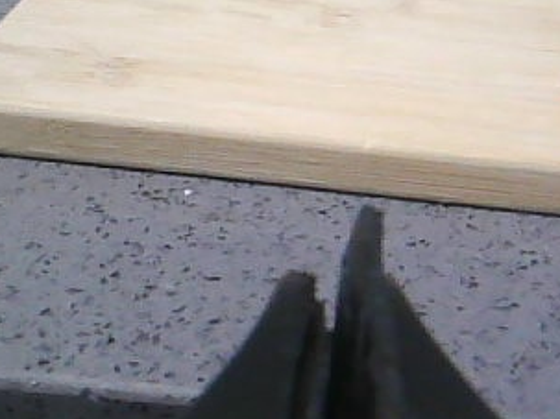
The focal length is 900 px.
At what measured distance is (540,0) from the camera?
33.2 cm

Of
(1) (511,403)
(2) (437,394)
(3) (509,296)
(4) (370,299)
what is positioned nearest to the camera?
(2) (437,394)

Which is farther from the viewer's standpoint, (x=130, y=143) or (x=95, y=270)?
(x=130, y=143)

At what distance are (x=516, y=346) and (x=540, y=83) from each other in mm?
105

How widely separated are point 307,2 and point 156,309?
0.149 metres

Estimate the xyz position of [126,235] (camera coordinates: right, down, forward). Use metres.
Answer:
(-0.038, 0.006, 0.230)

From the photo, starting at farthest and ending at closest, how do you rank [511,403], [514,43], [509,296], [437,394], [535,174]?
[514,43] → [535,174] → [509,296] → [511,403] → [437,394]

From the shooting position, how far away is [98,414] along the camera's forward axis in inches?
7.53

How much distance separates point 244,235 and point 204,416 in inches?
5.78

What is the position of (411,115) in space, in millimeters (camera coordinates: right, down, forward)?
(38, -27, 257)

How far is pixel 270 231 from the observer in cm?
23.4

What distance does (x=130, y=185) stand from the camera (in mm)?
248

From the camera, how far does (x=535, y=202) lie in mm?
244

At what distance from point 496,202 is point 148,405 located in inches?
4.32

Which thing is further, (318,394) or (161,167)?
(161,167)

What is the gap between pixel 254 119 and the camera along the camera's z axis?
250mm

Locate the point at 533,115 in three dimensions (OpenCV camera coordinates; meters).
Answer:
(0.074, -0.027, 0.260)

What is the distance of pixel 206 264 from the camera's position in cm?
22.2

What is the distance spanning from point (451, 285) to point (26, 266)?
0.101m

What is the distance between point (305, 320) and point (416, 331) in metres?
0.014

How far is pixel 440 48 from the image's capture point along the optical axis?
0.959 feet

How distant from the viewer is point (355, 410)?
100mm

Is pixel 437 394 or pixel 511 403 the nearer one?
pixel 437 394
